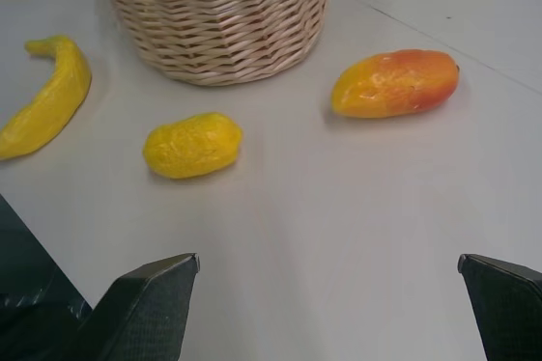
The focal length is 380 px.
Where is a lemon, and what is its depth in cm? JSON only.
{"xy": [191, 146], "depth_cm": 28.2}
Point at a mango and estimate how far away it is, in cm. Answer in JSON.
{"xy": [394, 83], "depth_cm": 30.0}
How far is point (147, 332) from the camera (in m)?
0.070
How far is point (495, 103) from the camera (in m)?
0.339
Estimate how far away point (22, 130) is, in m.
0.327
